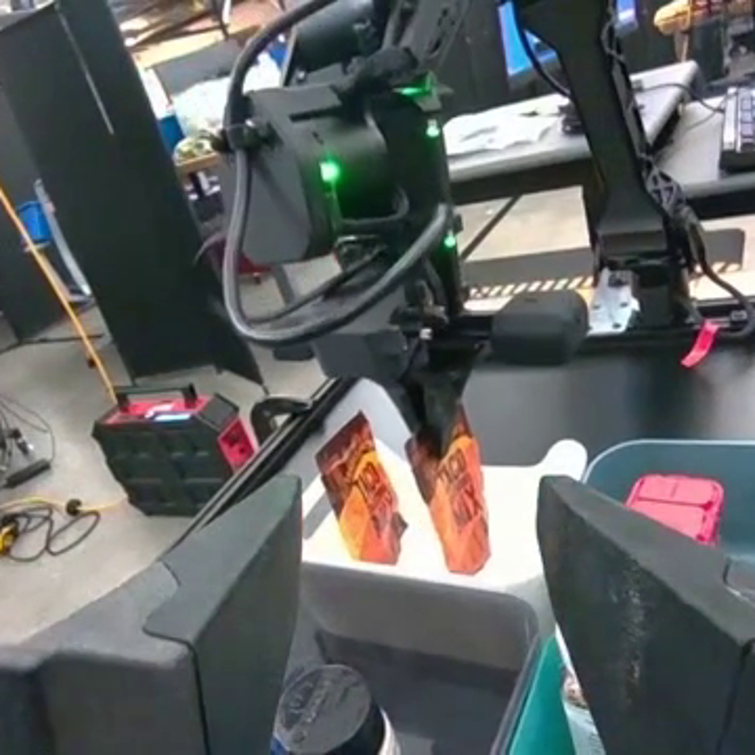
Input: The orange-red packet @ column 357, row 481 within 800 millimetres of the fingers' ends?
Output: Yes.
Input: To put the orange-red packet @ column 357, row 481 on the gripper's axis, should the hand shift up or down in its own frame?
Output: Down.
